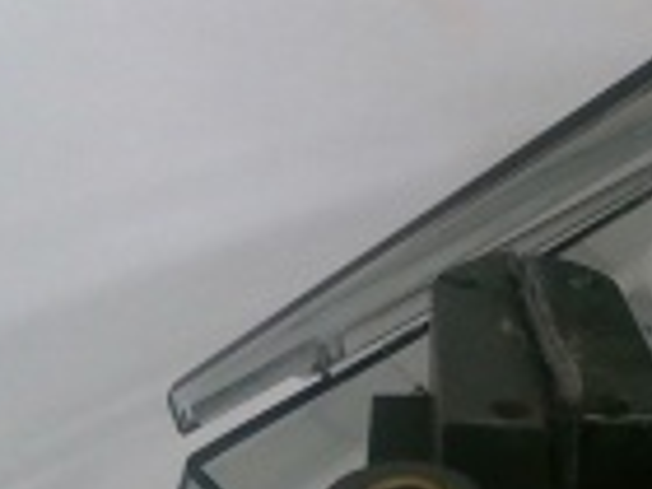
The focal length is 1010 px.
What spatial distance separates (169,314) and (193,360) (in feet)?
0.044

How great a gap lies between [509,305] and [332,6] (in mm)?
263

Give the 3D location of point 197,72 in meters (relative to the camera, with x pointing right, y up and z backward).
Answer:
(-0.035, 0.048, -0.291)

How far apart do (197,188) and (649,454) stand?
0.183m

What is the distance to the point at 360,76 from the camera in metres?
0.321

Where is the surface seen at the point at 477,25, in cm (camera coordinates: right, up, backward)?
(5.8, 8.2, -38.3)

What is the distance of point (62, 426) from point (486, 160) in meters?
0.167

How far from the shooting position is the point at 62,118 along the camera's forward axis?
9.98 inches

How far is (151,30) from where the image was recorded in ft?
0.983

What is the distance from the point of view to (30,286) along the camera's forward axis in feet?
0.682

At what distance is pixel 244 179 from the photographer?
0.852 ft

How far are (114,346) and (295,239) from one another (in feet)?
0.199

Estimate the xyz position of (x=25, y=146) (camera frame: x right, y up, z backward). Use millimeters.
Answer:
(-69, 22, -241)

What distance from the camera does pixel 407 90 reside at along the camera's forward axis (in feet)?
1.065

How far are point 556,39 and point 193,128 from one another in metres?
0.188

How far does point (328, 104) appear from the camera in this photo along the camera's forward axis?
0.301 metres

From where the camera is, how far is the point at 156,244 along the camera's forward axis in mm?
230

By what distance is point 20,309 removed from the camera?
202 mm
